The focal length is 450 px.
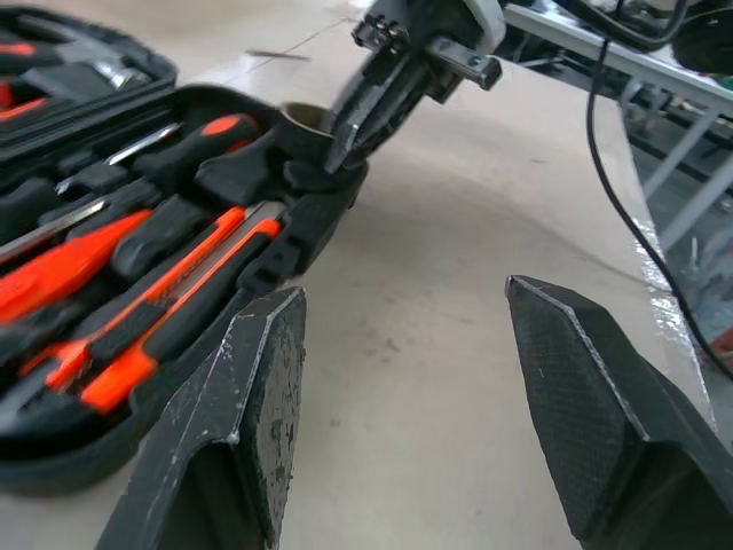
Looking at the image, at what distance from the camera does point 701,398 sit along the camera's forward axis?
23.4 centimetres

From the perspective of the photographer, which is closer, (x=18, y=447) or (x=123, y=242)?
(x=18, y=447)

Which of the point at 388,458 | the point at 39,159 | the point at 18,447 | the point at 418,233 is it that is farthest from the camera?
the point at 418,233

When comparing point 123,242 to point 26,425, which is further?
point 123,242

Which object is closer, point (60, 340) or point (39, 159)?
point (60, 340)

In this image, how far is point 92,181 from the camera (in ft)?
0.664

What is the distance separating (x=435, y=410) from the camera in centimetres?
18.6

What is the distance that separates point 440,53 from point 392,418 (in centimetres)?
16.8

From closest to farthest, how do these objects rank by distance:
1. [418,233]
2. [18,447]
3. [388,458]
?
1. [18,447]
2. [388,458]
3. [418,233]

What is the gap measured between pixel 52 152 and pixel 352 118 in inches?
5.72

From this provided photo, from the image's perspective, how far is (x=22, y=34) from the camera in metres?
0.292

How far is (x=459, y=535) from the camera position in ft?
0.501

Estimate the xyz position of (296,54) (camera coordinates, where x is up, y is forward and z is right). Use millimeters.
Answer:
(208, 421, -68)

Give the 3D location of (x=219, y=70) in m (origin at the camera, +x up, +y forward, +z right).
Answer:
(0.163, 0.355, -0.119)

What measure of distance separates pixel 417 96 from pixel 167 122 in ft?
0.496

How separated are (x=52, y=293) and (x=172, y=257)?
0.045m

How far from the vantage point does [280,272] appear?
0.632 ft

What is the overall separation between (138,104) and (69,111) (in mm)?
36

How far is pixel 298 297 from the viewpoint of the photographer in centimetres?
9.7

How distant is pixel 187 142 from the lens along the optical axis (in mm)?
243

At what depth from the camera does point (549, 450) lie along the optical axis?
8.1cm

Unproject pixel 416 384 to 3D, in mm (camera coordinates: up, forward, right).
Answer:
(-47, 193, 20)
